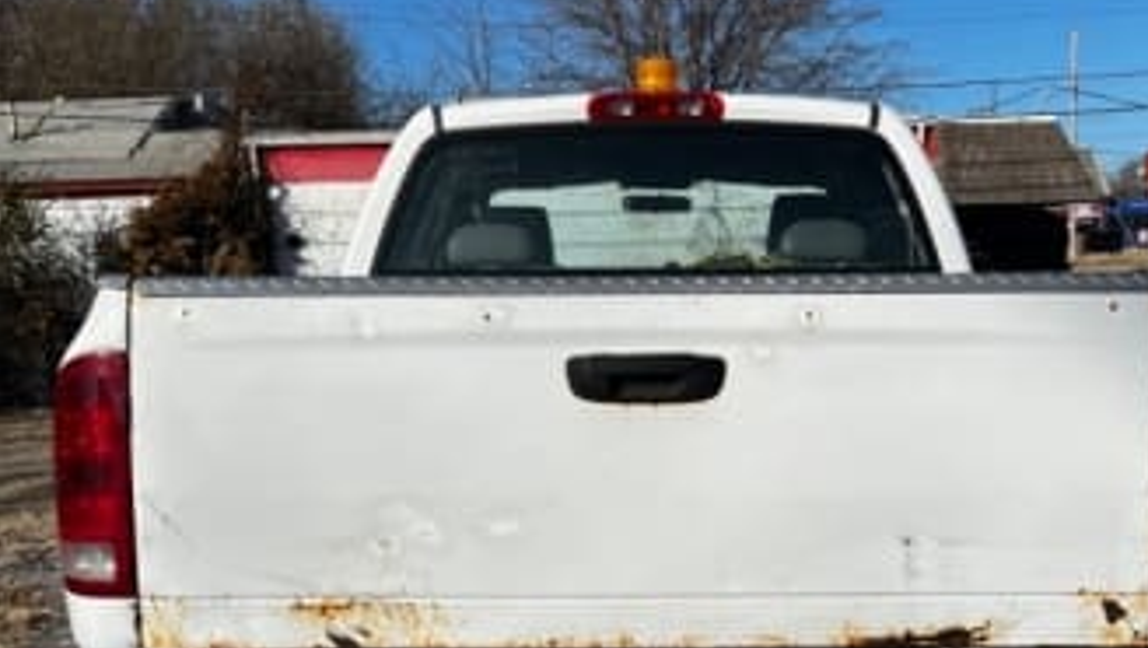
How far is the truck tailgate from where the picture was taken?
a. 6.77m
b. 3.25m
b. 3.25m
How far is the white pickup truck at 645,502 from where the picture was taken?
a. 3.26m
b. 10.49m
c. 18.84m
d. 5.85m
a. 3.26m
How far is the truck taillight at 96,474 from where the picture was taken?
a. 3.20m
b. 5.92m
a. 3.20m
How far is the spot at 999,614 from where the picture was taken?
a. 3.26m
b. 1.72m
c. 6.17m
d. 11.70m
a. 3.26m
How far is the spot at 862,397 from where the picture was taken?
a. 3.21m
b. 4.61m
a. 3.21m
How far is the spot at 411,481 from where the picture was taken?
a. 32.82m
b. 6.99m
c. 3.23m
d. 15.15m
c. 3.23m
